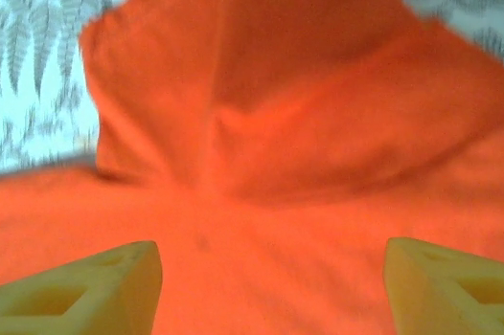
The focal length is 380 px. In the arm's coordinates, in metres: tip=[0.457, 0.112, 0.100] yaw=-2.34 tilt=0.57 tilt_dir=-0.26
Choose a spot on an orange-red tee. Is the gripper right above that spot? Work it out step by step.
Orange-red tee: at (294, 124)
Going straight down, the gripper lands at: (324, 199)
Offset right in the picture: about -0.013 m
Offset up in the picture: about 0.035 m
Picture right, in the arm's axes = (cos(yaw), sin(yaw)) = (cos(-2.34), sin(-2.34)) = (-0.696, -0.718)
Picture up, in the arm's axes = (-sin(yaw), cos(yaw)) = (0.718, -0.696)
Move = offset right * picture right + offset up * picture up = -0.013 * (-0.696, -0.718) + 0.035 * (0.718, -0.696) = (0.034, -0.015) m
New position = tip + move = (0.457, 0.112) + (0.034, -0.015) = (0.491, 0.097) m
Length of the move = sqrt(0.034^2 + (-0.015)^2) = 0.037 m
Lined up (within 0.02 m)? 0.037 >= 0.02, so no
